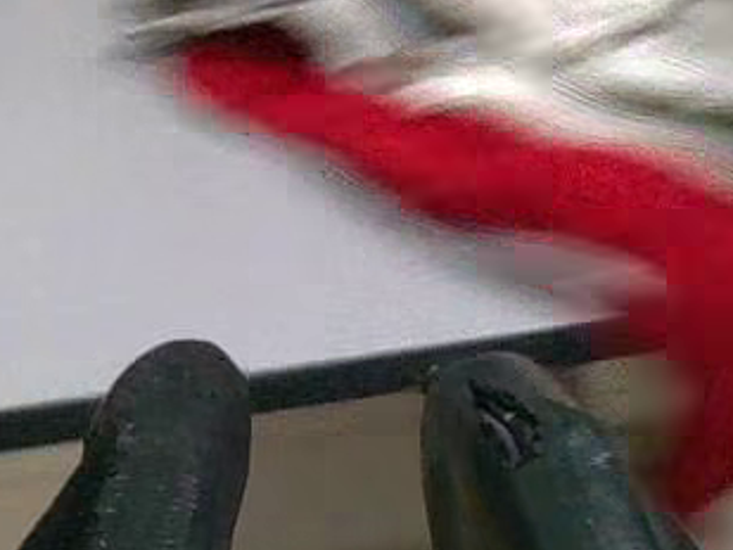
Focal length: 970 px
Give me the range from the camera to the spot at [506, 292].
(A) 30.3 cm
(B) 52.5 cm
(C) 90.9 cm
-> (A) 30.3 cm
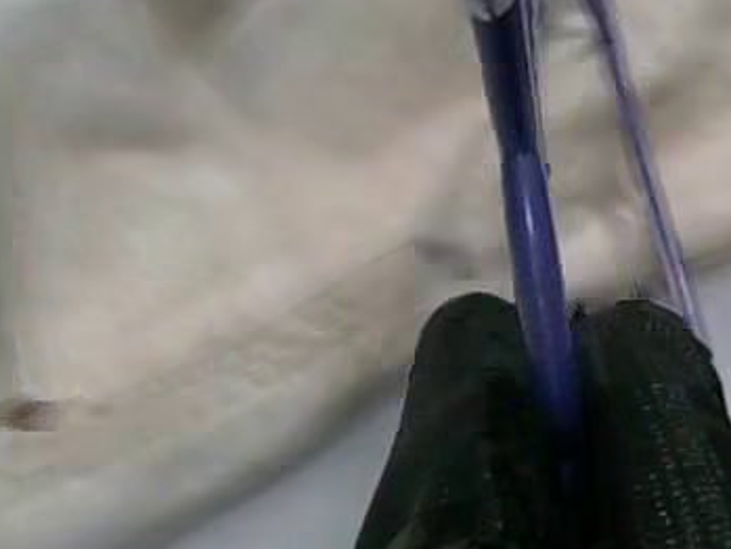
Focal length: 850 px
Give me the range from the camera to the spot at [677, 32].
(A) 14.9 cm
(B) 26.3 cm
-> (B) 26.3 cm
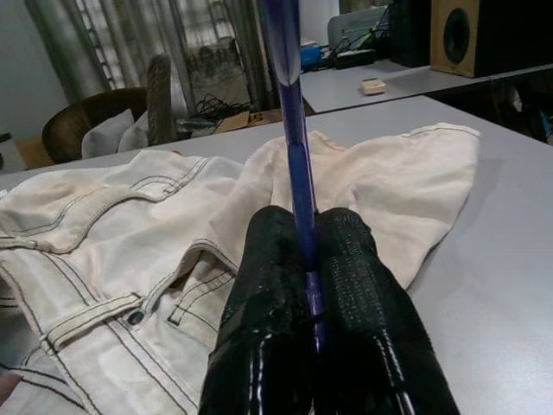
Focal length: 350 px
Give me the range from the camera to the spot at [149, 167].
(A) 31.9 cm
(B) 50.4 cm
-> (A) 31.9 cm
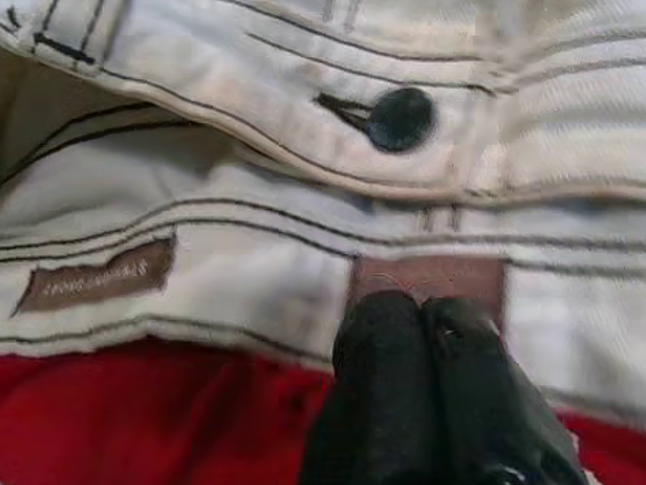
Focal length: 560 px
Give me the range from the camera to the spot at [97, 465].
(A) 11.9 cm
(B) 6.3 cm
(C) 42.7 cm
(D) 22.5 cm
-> (A) 11.9 cm
